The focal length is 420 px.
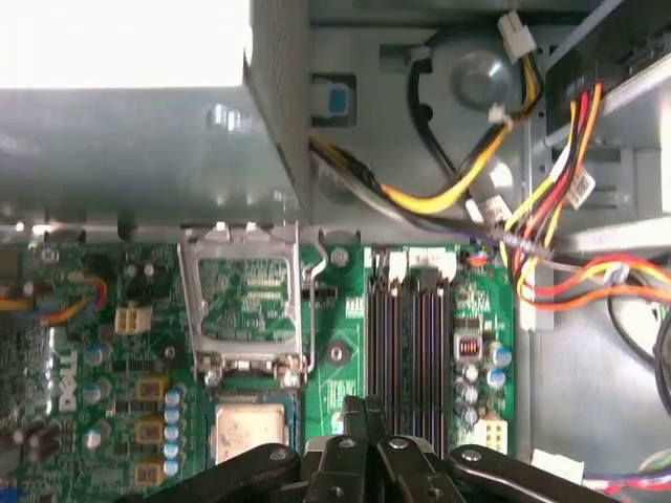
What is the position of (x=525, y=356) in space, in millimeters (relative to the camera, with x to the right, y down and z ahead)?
(91, 48, 196)

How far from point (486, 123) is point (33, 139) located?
18.8 cm

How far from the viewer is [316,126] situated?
0.199 meters

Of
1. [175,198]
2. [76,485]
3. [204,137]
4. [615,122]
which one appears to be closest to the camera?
[204,137]

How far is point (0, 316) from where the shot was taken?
0.172 metres

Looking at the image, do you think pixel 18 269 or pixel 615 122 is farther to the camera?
pixel 18 269

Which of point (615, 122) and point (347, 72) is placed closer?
point (615, 122)

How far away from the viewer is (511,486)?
0.295 ft

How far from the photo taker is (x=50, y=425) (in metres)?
0.181

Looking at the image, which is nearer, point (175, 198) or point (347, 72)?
point (175, 198)

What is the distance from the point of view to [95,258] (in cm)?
18.5

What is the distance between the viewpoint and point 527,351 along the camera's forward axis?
0.646 feet

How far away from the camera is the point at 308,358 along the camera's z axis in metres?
0.188

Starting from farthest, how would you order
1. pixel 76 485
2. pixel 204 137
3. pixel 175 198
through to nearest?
1. pixel 76 485
2. pixel 175 198
3. pixel 204 137

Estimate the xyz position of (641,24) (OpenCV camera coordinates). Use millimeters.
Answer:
(99, -75, 133)

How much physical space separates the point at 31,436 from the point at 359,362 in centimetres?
14.3

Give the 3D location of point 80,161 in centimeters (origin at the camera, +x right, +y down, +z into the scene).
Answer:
(-5.2, -1.9, 8.3)

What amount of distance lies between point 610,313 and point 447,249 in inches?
3.51

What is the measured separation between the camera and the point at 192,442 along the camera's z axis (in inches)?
7.22

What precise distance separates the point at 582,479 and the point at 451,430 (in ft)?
0.227

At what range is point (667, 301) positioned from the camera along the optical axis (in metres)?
0.167

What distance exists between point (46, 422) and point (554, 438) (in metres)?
0.237

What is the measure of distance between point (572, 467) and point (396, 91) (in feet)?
0.624
